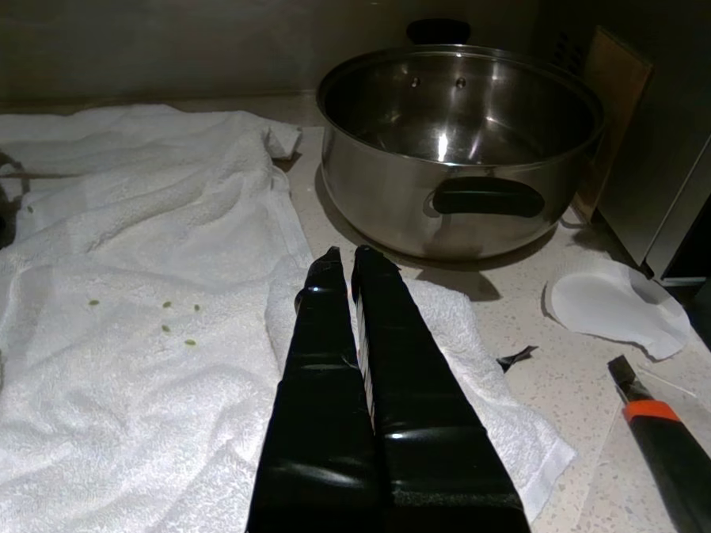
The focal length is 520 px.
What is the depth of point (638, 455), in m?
0.315
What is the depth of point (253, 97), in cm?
65.4
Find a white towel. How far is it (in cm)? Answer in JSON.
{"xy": [124, 237], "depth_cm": 46.0}
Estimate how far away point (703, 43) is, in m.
0.321
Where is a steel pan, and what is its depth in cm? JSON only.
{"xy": [409, 197], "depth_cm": 39.2}
